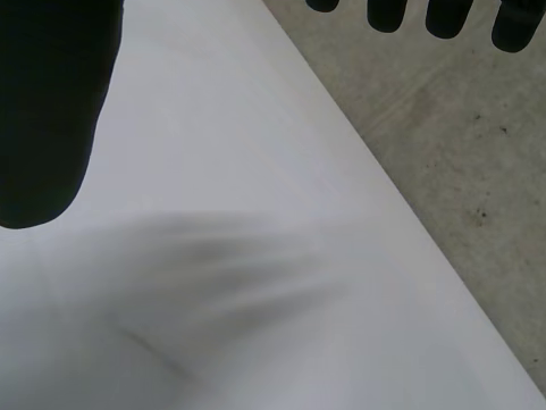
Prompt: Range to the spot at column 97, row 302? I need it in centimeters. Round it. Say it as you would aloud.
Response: Twenty centimetres.

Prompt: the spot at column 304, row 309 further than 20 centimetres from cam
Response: Yes.

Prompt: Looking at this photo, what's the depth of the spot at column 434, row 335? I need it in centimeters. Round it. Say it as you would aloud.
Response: Forty-two centimetres.

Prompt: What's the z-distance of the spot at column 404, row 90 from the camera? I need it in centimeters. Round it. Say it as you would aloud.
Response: Sixty-six centimetres.

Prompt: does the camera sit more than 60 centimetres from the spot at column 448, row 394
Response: No.

